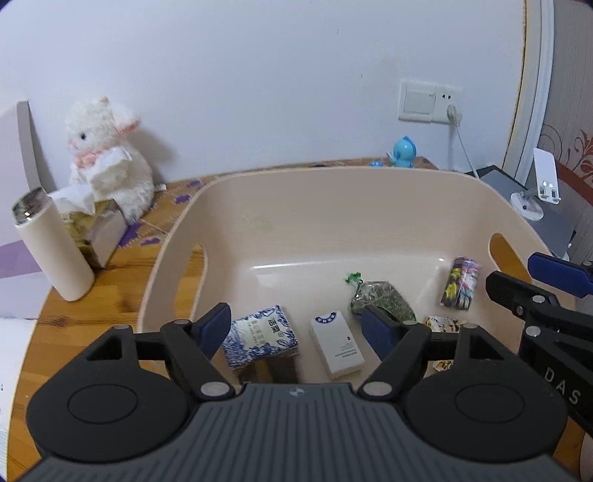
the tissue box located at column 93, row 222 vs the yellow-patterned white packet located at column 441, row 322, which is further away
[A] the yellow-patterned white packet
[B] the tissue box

[B]

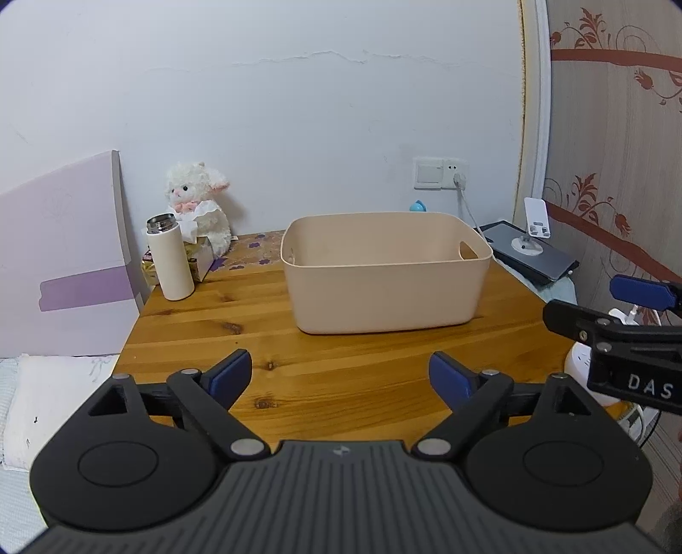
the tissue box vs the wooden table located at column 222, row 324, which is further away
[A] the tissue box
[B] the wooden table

[A]

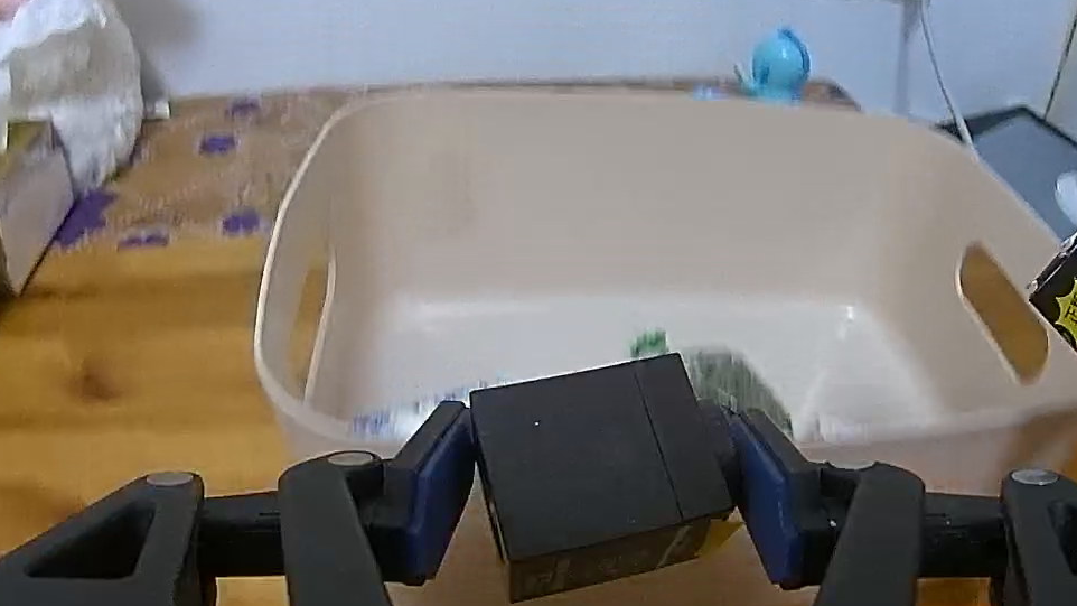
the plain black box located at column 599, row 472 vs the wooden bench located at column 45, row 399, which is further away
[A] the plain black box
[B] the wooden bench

[B]

